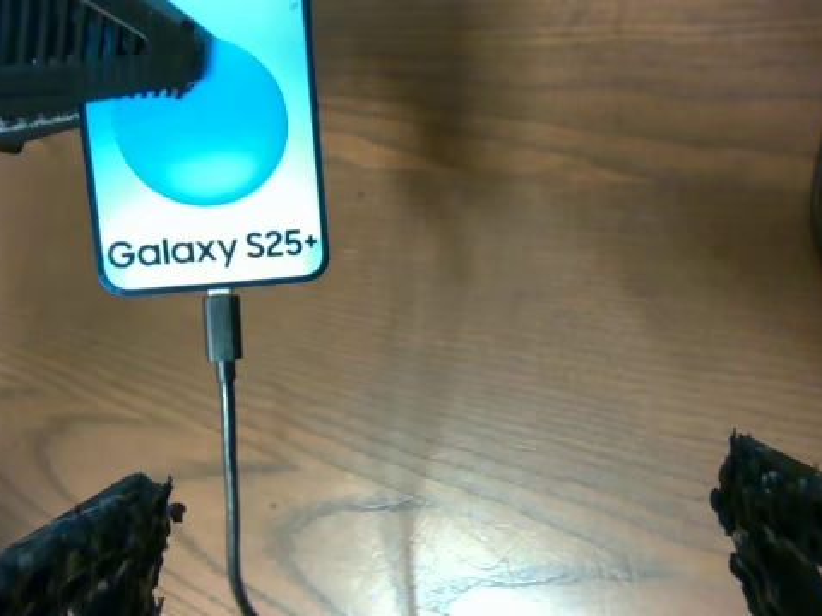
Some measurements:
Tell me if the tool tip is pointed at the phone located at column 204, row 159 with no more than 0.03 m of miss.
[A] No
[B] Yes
[A] No
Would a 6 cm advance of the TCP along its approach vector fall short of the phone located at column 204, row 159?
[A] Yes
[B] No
[A] Yes
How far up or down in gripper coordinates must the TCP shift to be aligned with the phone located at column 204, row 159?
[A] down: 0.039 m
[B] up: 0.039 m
[B] up: 0.039 m
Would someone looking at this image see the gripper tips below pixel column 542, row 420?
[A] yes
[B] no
[A] yes
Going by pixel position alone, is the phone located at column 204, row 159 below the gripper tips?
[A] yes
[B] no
[B] no
